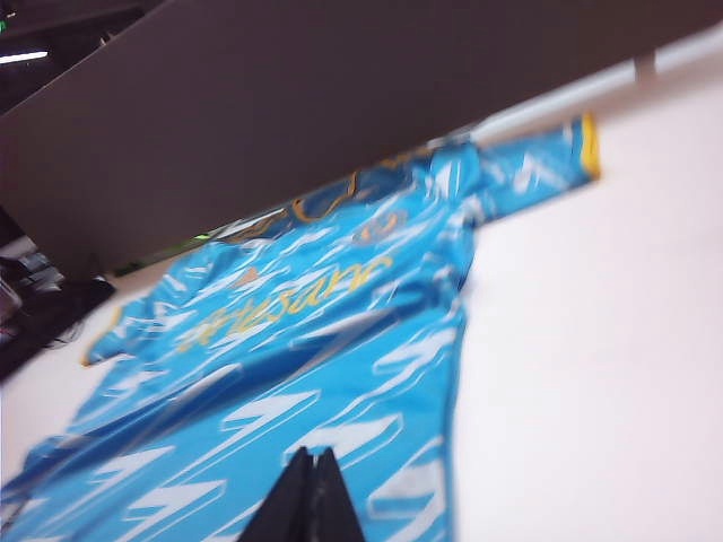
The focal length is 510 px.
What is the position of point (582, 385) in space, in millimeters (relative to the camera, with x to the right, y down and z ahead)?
(117, 63, 281)

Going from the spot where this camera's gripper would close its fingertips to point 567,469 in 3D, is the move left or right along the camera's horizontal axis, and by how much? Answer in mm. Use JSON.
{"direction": "right", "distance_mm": 104}

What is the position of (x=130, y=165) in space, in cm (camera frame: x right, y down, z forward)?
(-38.9, -17.0, 84.5)

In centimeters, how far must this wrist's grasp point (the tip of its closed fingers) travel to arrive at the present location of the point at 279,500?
1.5

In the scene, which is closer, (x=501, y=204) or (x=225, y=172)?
(x=501, y=204)

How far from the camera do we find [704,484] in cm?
21.0

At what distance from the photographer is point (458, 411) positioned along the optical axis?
12.19 inches

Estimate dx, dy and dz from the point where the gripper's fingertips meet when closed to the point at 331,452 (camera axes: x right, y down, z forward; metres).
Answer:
(-0.014, 0.079, 0.232)

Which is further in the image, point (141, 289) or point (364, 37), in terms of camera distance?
point (141, 289)

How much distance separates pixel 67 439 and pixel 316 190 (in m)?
0.47

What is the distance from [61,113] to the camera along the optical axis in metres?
0.81

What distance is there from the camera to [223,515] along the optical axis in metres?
0.33

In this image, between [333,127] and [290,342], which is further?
[333,127]

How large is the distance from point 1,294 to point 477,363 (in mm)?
1241

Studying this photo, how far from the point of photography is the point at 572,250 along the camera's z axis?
39.0 cm

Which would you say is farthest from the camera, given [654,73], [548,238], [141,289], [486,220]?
[141,289]

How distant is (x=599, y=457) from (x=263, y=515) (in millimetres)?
213

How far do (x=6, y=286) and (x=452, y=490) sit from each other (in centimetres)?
127.9

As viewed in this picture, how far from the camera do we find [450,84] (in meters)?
0.66

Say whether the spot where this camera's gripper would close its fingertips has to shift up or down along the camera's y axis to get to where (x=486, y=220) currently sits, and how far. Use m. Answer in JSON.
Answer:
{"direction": "up", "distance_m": 0.084}

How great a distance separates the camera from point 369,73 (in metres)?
0.67

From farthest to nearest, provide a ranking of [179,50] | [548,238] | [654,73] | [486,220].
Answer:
[179,50]
[654,73]
[486,220]
[548,238]

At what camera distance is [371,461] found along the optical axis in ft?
1.00

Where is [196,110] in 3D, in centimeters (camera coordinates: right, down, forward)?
(-25.2, -23.4, 75.6)

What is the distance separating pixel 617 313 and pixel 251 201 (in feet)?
2.12

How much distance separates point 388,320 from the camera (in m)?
0.42

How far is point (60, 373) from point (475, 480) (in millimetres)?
671
